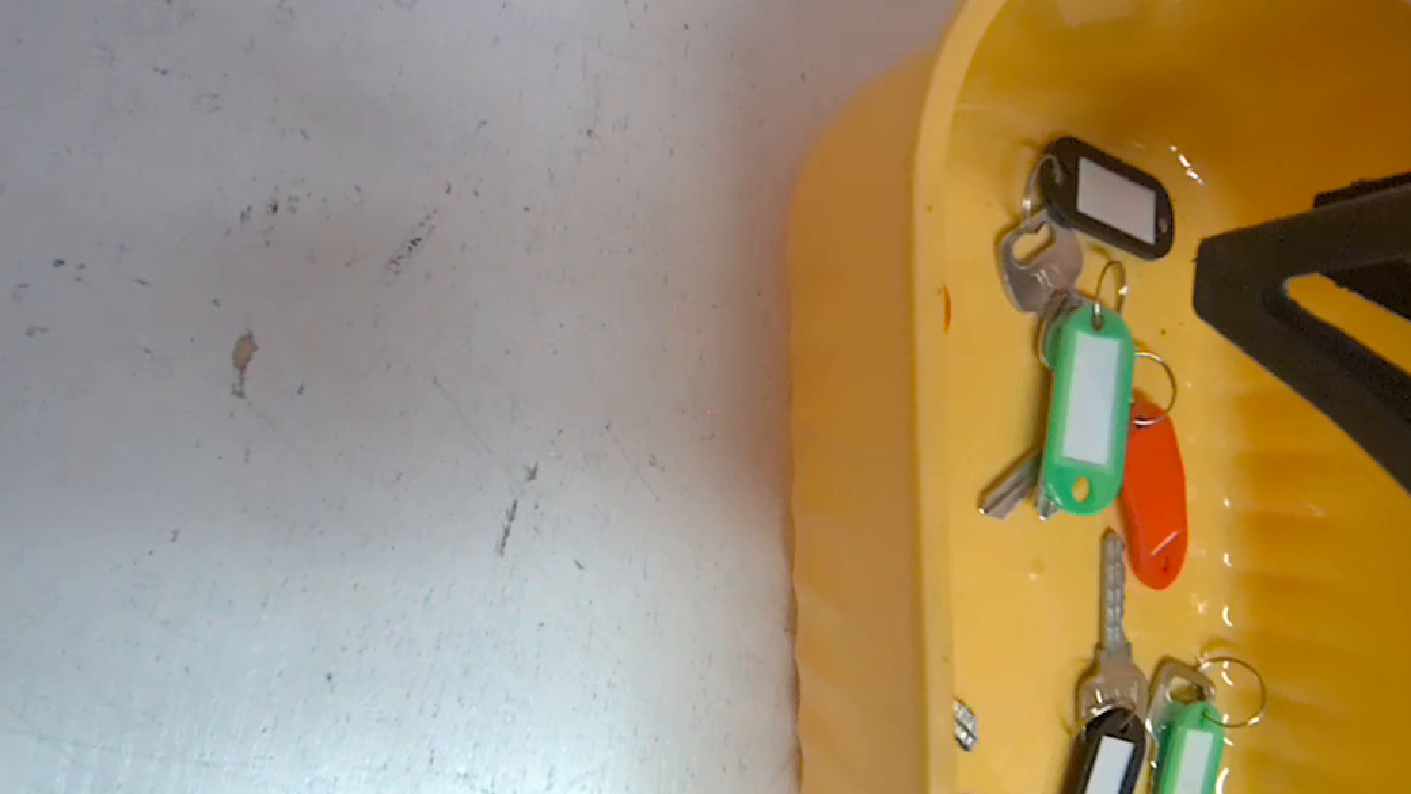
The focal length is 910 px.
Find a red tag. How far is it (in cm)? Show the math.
Pixel: (1151, 493)
Endpoints: (1143, 395), (1160, 588)
Apparent size = √((1160 - 1143)² + (588 - 395)²) = 194 px
True size ≈ 4.9 cm
Depth = focal length · true size / apparent size = 910 · 4.9 / 194 = 23.0 cm
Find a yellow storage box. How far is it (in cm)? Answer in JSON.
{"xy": [1251, 63], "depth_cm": 20.8}
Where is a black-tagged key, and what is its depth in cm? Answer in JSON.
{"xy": [1106, 764], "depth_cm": 23.1}
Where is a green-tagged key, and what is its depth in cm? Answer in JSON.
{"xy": [1088, 345], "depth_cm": 22.5}
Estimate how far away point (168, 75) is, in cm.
15.7
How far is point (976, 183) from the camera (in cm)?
22.1
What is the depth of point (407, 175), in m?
0.17
